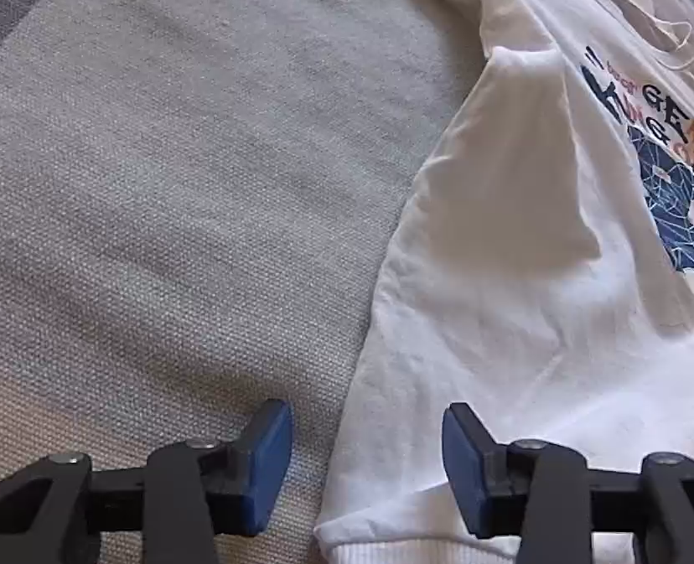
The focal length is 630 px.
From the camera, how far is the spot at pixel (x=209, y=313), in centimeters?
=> 16.3 cm
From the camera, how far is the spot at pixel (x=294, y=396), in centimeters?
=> 16.8 cm
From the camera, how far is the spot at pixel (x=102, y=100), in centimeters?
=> 16.6 cm
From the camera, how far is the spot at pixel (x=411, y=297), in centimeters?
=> 20.0 cm
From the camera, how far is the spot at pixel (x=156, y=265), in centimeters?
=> 15.9 cm
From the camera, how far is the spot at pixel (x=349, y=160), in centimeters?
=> 20.8 cm
